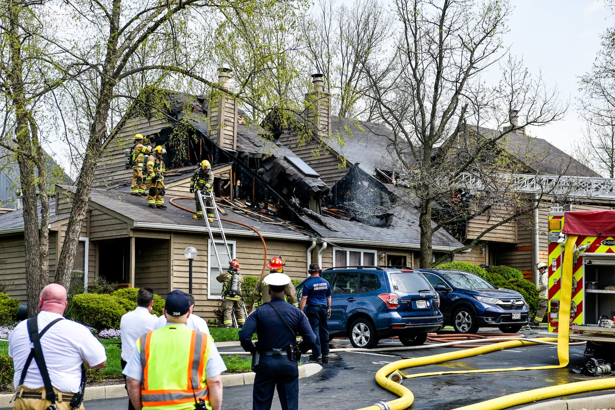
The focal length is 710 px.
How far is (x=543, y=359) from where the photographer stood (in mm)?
13023

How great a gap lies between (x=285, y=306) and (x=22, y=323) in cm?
227

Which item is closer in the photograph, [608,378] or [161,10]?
[608,378]

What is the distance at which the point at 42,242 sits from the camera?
15773mm

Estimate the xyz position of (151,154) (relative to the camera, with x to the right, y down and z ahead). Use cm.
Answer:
(-455, -148, 2072)

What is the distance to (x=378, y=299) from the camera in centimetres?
1402

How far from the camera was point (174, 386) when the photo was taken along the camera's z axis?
4.32m

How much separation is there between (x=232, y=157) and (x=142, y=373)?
66.6 feet

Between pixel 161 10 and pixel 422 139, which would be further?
pixel 422 139

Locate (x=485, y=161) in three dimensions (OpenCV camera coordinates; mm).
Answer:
(6407, -1571, 25547)

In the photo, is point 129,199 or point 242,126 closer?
point 129,199

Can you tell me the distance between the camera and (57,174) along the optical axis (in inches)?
543

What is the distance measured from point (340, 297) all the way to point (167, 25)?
6827mm

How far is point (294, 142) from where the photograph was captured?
31906mm

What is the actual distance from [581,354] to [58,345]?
11.5 meters

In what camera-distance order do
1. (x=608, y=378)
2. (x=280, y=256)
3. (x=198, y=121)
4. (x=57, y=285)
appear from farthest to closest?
(x=198, y=121) > (x=280, y=256) > (x=608, y=378) > (x=57, y=285)

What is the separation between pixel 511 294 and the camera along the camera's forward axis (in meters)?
17.7

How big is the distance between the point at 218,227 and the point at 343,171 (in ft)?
34.3

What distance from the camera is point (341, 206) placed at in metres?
27.8

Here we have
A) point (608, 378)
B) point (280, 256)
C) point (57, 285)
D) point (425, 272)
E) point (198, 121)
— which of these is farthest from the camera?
point (198, 121)

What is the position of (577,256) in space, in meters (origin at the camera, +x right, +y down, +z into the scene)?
(4.45, 0.86, 11.73)

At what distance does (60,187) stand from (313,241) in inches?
305

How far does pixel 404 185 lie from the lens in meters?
29.4
